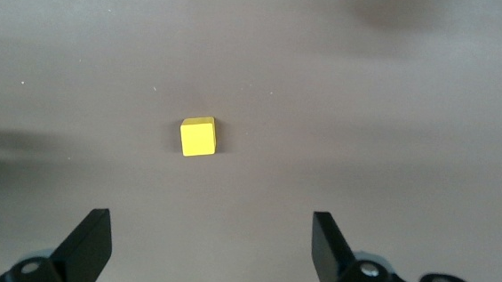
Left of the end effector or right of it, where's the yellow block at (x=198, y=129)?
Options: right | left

left

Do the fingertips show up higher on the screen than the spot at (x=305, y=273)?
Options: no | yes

yes

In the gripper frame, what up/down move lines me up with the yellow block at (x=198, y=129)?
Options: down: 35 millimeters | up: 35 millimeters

down: 35 millimeters

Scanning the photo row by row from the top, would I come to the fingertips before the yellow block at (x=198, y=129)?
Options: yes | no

no

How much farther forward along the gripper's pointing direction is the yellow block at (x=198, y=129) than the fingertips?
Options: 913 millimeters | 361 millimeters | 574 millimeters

361 millimeters

